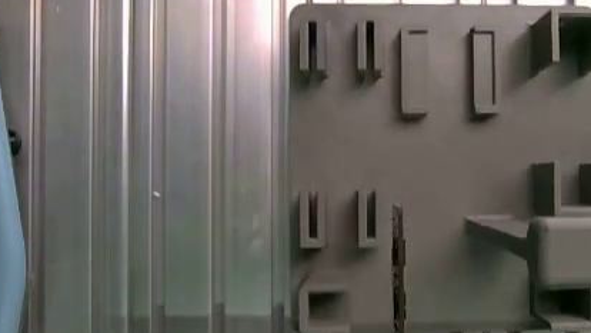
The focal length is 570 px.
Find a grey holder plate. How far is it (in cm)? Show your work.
Location: (428, 107)
Edges: (450, 6), (450, 330)
Size in pixels = 330 - 6 = 324 px
Physical size ≈ 21.6 cm
Distance from the camera = focal length × physical size / size in pixels = 570 × 21.6 / 324 = 38.0 cm
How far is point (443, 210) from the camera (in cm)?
37.5
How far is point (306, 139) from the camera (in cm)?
37.3
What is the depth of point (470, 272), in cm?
37.5
